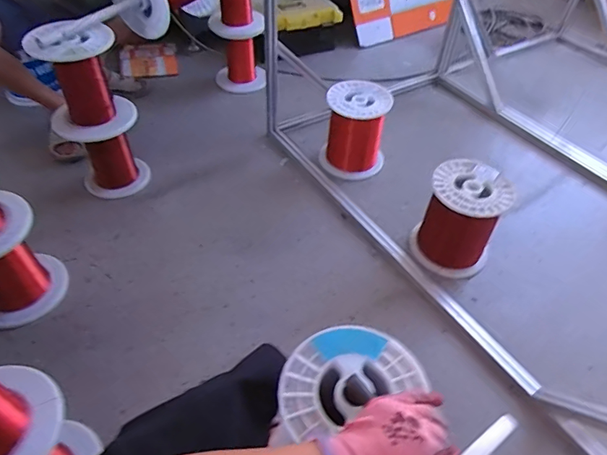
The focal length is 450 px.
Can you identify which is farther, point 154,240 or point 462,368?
point 154,240

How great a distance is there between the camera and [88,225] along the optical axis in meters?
1.277

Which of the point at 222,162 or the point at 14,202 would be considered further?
the point at 222,162

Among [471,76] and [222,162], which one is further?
[471,76]

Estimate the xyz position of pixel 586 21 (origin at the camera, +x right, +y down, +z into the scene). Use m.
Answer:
(1.282, -0.935, 2.027)

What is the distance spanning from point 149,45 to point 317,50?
0.693 m

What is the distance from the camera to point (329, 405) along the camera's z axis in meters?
0.511

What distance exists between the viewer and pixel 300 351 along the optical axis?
547 mm

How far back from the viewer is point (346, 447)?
16.93 inches

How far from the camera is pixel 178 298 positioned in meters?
1.109

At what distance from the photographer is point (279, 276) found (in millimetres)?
1132

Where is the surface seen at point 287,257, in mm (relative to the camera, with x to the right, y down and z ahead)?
(-41, 78, 1169)

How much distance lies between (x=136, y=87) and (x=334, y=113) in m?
0.890

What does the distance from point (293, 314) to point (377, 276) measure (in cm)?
23.5

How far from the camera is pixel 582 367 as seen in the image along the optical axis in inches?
40.55

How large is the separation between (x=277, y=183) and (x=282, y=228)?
19.5 centimetres

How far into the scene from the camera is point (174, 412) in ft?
1.570

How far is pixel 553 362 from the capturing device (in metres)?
1.035

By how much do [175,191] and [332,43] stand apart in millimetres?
1048

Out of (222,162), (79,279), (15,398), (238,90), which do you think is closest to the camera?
(15,398)

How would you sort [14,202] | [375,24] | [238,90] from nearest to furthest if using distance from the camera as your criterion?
1. [14,202]
2. [238,90]
3. [375,24]

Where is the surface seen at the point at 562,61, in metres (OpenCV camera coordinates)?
(1.091, -0.698, 1.884)

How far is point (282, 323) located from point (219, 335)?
0.494ft
